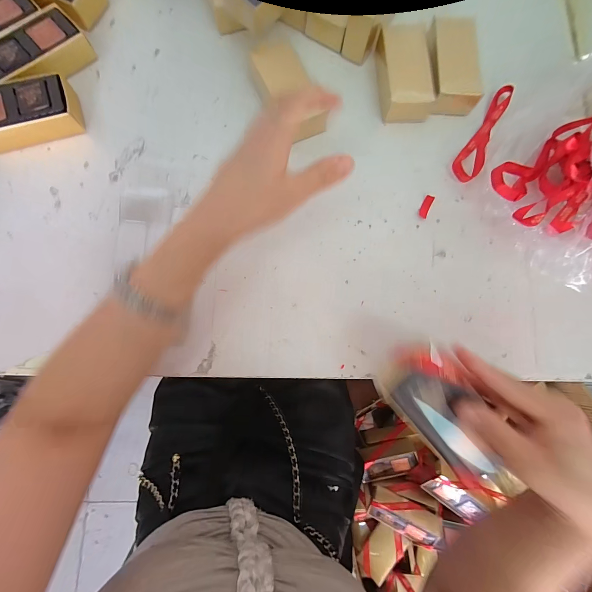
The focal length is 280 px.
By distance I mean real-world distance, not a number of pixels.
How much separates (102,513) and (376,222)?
1.162m

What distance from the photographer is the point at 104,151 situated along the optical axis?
0.340 meters

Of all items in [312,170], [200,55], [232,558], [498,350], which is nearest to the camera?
[312,170]

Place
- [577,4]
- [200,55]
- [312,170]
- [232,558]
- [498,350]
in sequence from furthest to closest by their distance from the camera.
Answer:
[577,4], [200,55], [498,350], [232,558], [312,170]

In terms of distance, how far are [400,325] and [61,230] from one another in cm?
40.8

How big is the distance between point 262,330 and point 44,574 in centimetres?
22.8

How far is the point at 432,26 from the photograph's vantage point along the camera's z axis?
1.199 ft

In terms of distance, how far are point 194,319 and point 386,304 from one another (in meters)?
0.220

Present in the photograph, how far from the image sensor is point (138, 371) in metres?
0.249

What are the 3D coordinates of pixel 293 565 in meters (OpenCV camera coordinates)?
(-0.002, 0.227, 0.236)

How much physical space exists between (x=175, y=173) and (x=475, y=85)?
384 mm

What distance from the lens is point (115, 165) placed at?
33.8cm

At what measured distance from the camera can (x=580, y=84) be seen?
1.132ft

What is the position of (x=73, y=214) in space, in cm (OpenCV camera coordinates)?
(-25.9, -9.5, 32.6)

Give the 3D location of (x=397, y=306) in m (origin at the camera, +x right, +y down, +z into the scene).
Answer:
(0.119, 0.013, 0.329)

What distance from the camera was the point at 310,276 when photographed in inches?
12.91

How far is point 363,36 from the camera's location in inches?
13.76

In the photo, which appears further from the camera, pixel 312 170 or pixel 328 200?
pixel 328 200

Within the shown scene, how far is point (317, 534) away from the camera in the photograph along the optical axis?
0.368 meters

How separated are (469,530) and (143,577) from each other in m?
0.301

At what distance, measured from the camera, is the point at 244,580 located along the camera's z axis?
20.4 centimetres

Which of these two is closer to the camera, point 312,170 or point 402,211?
point 312,170

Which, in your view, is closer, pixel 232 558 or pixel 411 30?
pixel 232 558
